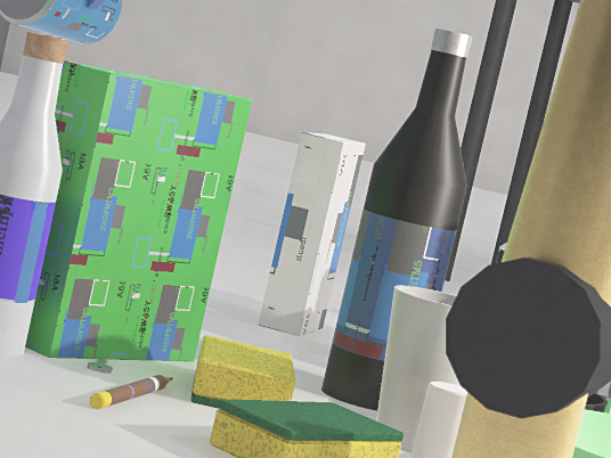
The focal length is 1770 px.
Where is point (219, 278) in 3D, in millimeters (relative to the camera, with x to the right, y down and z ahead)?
(-94, 54, 1939)

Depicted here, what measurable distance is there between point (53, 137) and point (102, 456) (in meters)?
0.303

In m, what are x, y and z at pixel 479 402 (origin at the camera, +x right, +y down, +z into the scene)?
(0.078, 0.078, 0.797)

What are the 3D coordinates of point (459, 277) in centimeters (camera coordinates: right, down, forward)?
(21.9, 6.9, 252.2)

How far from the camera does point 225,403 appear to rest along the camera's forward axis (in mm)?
1135

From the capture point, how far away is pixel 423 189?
1371 mm

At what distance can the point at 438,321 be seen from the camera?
4.077ft

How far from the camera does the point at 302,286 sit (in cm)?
166.3

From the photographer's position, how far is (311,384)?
1.437 meters

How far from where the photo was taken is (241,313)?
1723mm

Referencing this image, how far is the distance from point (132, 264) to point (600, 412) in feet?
1.195

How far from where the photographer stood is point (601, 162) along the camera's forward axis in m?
0.773

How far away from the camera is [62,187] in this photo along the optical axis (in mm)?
1305

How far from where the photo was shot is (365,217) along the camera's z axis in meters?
1.398

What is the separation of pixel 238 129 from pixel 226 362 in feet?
0.711
